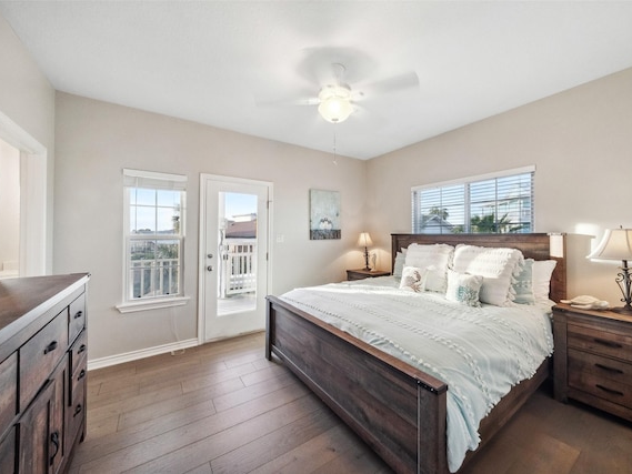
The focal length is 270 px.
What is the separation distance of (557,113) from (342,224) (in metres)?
2.87

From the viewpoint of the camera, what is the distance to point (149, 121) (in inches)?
118

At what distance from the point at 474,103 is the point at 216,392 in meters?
3.63

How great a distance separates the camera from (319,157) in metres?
4.25

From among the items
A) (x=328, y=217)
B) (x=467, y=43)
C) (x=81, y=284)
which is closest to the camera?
(x=81, y=284)

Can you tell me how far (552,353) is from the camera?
213 centimetres

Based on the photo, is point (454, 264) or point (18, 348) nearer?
point (18, 348)

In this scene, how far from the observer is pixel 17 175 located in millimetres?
2558

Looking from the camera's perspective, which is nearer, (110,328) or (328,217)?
(110,328)

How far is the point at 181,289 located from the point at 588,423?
3.74 m

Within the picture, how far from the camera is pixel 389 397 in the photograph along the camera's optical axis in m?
1.46

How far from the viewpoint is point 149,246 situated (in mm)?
3037

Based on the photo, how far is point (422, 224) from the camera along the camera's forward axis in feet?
12.8

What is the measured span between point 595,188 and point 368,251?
2.89m

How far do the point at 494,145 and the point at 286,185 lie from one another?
2.61 meters

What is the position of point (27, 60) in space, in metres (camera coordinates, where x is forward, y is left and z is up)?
(2.03, 2.09, 1.28)

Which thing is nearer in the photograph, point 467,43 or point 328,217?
point 467,43

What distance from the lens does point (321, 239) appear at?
169 inches

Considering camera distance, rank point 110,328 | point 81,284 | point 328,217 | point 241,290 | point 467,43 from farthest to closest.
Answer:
point 328,217, point 241,290, point 110,328, point 467,43, point 81,284

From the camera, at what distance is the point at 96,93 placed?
264 centimetres

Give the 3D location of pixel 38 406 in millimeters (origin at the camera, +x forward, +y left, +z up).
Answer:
(1060, 1049, -644)

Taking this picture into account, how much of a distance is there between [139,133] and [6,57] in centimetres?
119

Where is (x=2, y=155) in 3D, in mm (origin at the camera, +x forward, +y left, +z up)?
(2546, 2832, 734)
